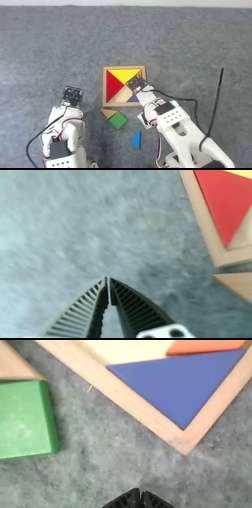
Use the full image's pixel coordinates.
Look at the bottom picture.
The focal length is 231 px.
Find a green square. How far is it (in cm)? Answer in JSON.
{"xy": [22, 422], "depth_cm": 11.6}
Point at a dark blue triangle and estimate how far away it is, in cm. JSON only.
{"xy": [189, 383], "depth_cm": 11.7}
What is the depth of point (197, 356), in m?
0.115
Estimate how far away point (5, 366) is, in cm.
11.2
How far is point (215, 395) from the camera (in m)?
0.118
